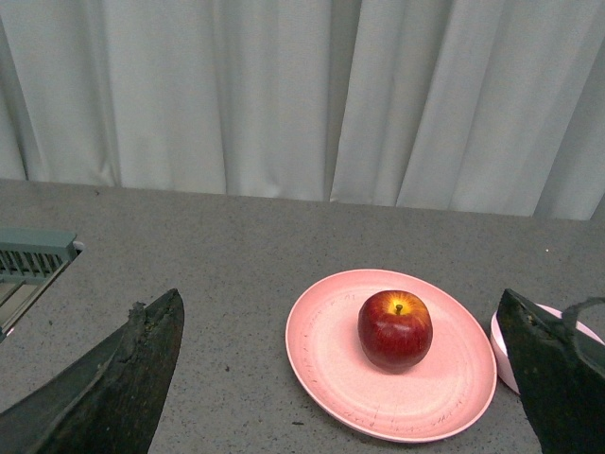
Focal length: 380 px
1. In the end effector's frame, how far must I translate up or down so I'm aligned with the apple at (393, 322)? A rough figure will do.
down by 196 mm
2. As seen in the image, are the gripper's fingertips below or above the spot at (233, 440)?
above
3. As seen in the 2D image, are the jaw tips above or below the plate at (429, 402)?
above
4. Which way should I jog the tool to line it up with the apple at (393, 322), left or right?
right
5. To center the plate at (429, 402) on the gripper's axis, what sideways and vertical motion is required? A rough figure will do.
right by 118 mm / down by 270 mm
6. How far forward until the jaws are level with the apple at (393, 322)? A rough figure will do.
approximately 199 mm
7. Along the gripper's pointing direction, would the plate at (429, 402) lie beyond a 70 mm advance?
yes
